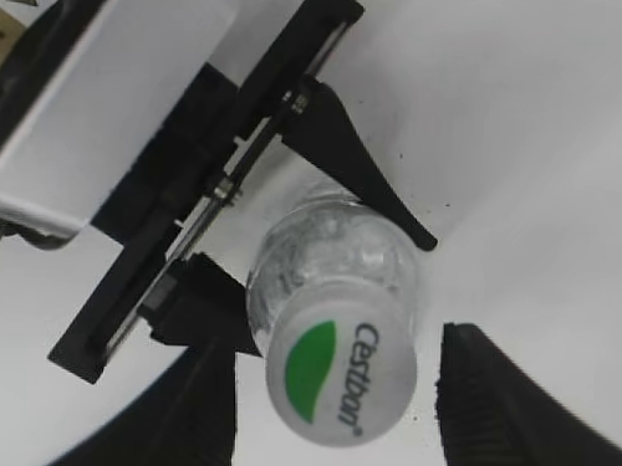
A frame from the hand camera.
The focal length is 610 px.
**Question:** How far into the scene is the white cap seen at x=341, y=362, counting from the camera? Tell me briefly.
**Answer:** 120 mm or so.

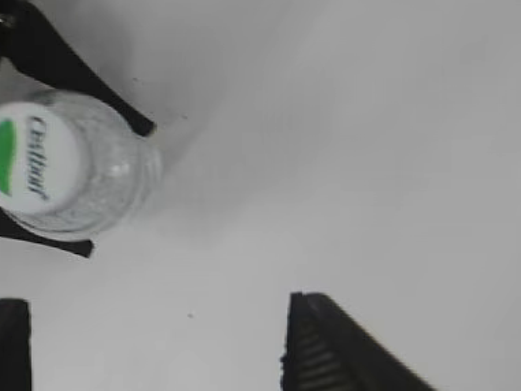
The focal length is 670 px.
**Question:** How far into the scene is the cap seen at x=30, y=153, counting from the camera? Tell me briefly.
**Answer:** 185 mm or so.

